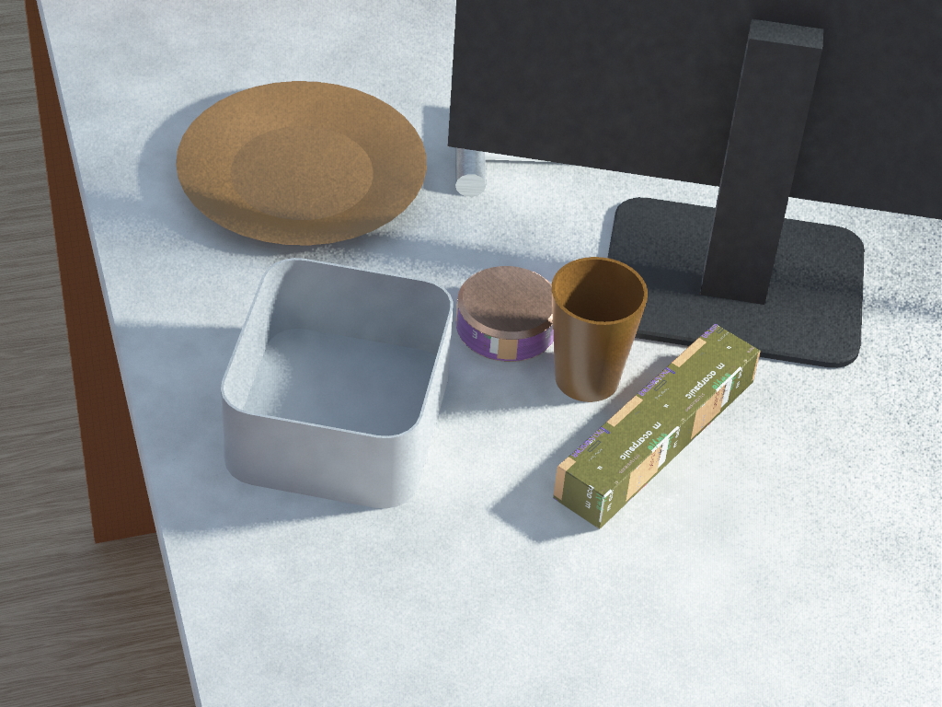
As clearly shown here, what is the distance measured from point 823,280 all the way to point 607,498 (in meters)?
0.339

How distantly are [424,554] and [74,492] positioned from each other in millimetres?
1296

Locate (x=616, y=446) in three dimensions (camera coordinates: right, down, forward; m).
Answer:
(0.112, 0.072, 1.538)

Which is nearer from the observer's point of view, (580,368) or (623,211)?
(580,368)

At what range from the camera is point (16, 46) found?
11.004 ft

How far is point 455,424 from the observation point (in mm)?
1597

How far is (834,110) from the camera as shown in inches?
61.94

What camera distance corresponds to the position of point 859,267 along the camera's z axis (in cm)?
173.5

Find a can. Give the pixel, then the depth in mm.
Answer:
[506, 314], 1637 mm

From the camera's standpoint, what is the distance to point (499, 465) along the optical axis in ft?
5.152

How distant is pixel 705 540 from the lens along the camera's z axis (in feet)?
5.018

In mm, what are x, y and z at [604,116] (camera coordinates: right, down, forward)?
(108, -191, 1615)

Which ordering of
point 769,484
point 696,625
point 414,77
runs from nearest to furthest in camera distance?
point 696,625 < point 769,484 < point 414,77

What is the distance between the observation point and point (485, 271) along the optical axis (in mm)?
1670

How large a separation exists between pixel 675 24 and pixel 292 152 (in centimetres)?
42.2

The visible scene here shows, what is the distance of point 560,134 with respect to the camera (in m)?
1.636

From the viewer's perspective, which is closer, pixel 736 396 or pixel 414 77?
pixel 736 396

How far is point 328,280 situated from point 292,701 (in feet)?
1.194

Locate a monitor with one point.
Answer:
(729, 128)
